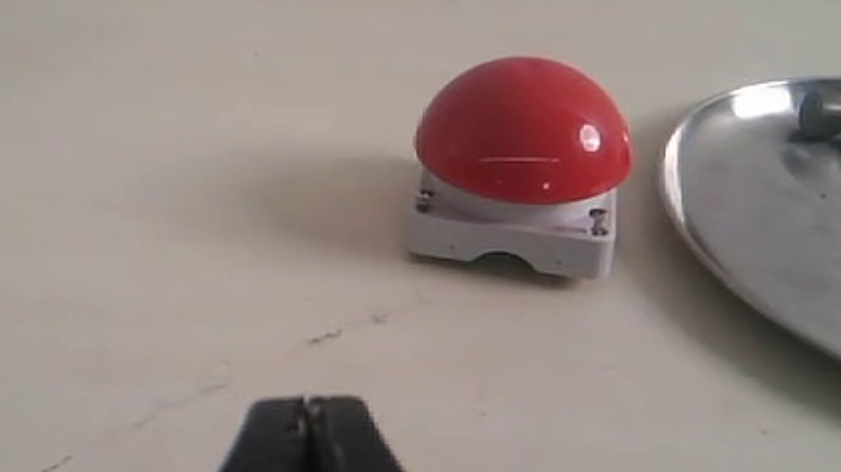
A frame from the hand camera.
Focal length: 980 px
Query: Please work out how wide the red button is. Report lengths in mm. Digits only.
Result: 77
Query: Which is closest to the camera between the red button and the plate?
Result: red button
